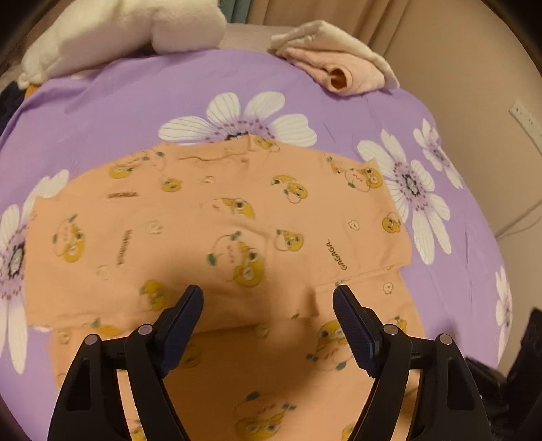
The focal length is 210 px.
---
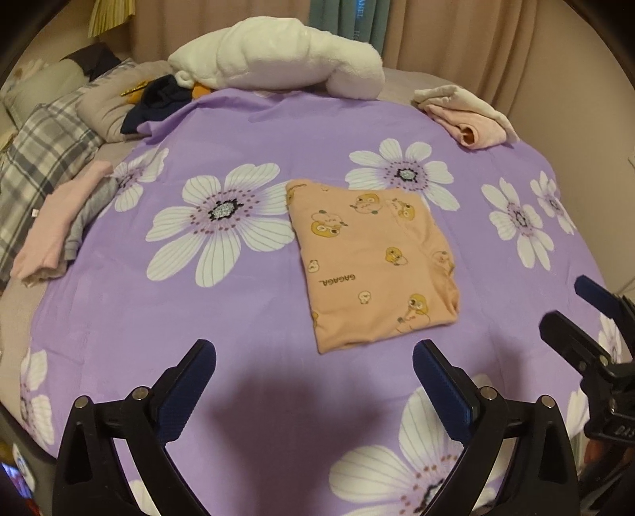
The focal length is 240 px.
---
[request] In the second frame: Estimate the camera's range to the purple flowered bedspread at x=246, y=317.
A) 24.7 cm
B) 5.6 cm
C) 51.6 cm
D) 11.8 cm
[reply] A) 24.7 cm
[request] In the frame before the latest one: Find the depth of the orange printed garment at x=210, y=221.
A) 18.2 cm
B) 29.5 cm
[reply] A) 18.2 cm
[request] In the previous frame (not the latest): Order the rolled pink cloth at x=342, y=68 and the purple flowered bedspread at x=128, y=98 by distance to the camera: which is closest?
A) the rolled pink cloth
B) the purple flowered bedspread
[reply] B) the purple flowered bedspread
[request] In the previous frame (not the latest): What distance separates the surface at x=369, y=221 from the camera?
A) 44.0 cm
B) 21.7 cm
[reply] B) 21.7 cm
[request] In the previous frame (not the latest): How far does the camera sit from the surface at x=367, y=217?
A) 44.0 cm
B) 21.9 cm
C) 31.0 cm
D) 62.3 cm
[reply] B) 21.9 cm
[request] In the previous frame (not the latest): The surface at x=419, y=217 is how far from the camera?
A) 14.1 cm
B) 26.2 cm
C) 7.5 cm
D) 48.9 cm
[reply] B) 26.2 cm
